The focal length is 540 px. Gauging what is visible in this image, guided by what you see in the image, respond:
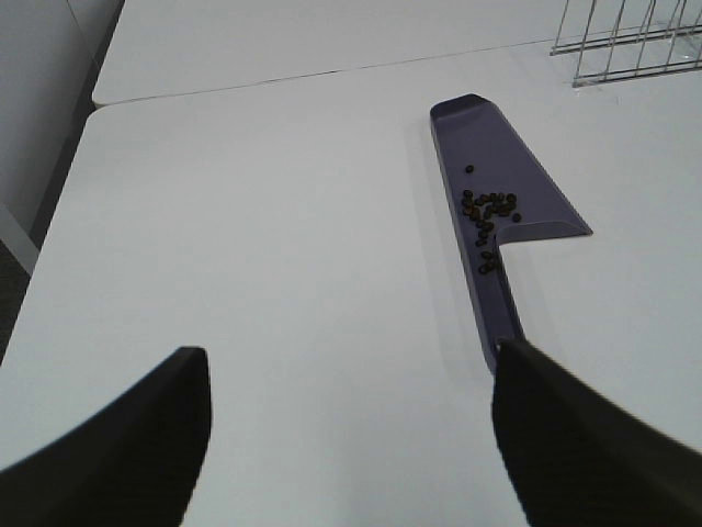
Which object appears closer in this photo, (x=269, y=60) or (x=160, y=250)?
(x=160, y=250)

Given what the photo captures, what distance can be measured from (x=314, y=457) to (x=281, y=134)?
366 millimetres

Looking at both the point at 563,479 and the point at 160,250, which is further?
the point at 160,250

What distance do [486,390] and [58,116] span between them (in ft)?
2.043

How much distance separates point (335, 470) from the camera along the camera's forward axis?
0.363m

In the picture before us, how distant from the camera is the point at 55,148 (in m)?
0.680

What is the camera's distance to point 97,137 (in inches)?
25.05

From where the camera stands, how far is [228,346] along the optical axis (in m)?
0.433

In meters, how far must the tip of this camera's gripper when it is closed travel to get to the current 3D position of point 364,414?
0.282

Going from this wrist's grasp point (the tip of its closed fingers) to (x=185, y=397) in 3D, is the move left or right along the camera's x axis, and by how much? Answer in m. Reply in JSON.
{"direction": "left", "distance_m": 0.031}

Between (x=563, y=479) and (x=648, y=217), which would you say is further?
(x=648, y=217)

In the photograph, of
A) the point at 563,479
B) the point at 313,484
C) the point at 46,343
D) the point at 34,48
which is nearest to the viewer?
the point at 563,479

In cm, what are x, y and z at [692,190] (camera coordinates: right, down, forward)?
(32.0, -4.6, 51.0)

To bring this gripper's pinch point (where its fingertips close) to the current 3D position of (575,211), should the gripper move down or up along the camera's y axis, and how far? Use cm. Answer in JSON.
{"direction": "up", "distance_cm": 5.8}

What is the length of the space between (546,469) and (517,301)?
35.9cm

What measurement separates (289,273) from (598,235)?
27.5 cm

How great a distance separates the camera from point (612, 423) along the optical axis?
8.4 centimetres

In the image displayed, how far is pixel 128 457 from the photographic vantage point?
7.9cm

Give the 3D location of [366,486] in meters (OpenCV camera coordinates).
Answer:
(0.012, 0.160, 0.354)

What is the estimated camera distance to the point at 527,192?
520 millimetres

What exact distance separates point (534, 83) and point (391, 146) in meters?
0.202

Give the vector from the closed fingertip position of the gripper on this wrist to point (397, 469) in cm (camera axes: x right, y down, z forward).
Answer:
(3.2, 12.0, 23.9)

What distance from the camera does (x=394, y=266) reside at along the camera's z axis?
18.67 inches

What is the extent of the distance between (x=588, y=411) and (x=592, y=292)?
0.388 m

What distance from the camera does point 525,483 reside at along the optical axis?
105 millimetres

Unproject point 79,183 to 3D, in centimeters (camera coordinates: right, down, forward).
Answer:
(-28.8, -6.0, 58.3)

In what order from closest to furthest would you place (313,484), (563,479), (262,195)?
(563,479), (313,484), (262,195)
